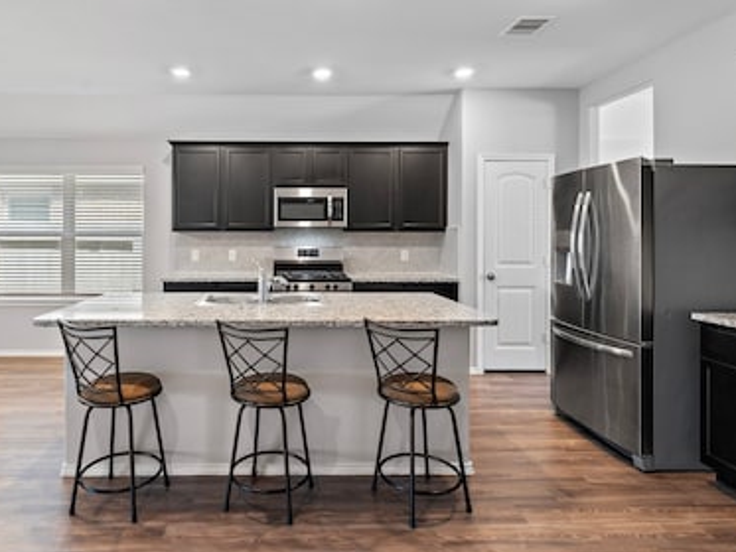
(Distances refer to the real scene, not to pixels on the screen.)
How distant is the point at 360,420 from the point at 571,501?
112cm

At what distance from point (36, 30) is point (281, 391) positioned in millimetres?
2923

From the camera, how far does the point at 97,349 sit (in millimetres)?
3195

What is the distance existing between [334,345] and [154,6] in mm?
2277

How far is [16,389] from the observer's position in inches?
189

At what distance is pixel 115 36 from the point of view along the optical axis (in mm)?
3806

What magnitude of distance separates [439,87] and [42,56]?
344 centimetres

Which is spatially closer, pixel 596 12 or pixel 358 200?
pixel 596 12

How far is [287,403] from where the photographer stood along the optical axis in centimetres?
288

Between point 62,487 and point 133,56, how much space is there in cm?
307

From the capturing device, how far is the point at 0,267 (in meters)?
6.00

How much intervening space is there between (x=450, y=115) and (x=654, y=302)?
3105mm

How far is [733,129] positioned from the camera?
399 centimetres

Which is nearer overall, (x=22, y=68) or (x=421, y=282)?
(x=22, y=68)

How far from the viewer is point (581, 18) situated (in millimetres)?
3862

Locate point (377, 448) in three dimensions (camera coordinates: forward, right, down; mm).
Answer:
(3409, 35, 949)

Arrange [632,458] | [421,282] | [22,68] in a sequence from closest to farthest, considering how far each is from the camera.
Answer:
[632,458]
[22,68]
[421,282]

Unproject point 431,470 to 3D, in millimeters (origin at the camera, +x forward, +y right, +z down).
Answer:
(3513, 333, 1085)

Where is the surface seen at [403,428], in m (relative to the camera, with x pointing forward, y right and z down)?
(3.45, 0.18, 0.85)

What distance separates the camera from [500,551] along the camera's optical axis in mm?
2746

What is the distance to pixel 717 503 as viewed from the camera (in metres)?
3.34

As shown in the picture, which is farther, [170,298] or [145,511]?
[170,298]

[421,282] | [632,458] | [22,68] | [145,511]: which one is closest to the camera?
[145,511]
